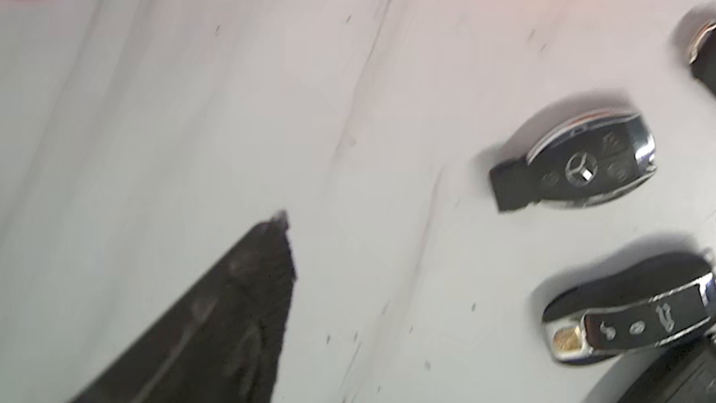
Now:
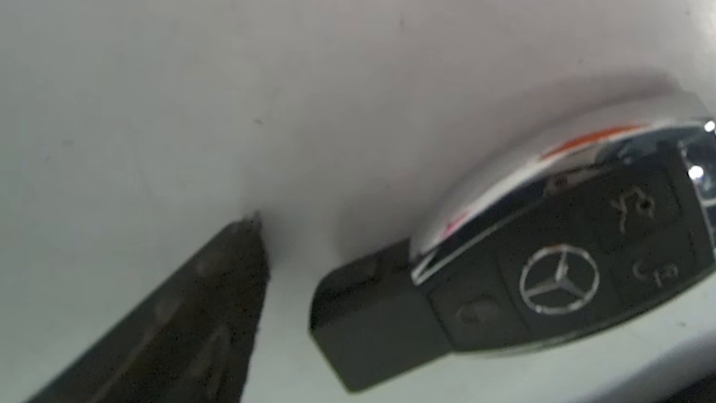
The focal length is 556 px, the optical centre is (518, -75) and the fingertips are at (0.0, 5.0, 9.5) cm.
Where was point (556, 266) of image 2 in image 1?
[580, 161]
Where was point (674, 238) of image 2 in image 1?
[625, 159]
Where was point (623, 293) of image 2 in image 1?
[604, 180]
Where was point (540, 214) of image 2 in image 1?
[575, 138]
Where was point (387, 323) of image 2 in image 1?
[517, 178]
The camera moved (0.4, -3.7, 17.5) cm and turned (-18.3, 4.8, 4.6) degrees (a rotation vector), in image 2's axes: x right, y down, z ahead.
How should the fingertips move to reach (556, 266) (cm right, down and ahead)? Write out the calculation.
In image 1: (580, 161)
Lens distortion: small
Corrected for the turn = (580, 161) rotated by (18.3, -4.8, -4.6) degrees = (540, -33)
Parallax in y = -33 - 266 = -299 px
Pixels from centre = -33 - (-75) = 42 px
Depth = (focal length * move down - pixels from centre * move ahead) / parallax = (556 * (-3.7) - 42 * 17.5) / (-299) = (-2057.2 - 735) / (-299) = -2792.2 / (-299) = 9.3 cm
Right of the camera ~ 0.6 cm
Down from the camera ~ 5.4 cm
From the fingertips = (right, down, depth) - fingertips = (0.6, 5.4, 9.3) - (0.0, 5.0, 9.5) = (0.6, 0.4, -0.2) cm
Between the fingers? yes
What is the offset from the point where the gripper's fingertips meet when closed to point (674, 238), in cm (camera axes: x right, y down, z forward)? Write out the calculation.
In image 1: (625, 159)
Lens distortion: small
Corrected for the turn = (625, 159) rotated by (18.3, -4.8, -4.6) degrees = (581, -39)
Parallax in y = -39 - 238 = -277 px
Pixels from centre = -39 - (-75) = 36 px
Depth = (focal length * move down - pixels from centre * move ahead) / parallax = (556 * (-3.7) - 36 * 17.5) / (-277) = (-2057.2 - 630) / (-277) = -2687.2 / (-277) = 9.7 cm
Right of the camera ~ 2.7 cm
Down from the camera ~ 5.1 cm
From the fingertips = (right, down, depth) - fingertips = (2.7, 5.1, 9.7) - (0.0, 5.0, 9.5) = (2.7, 0.1, 0.2) cm
Between the fingers? maybe
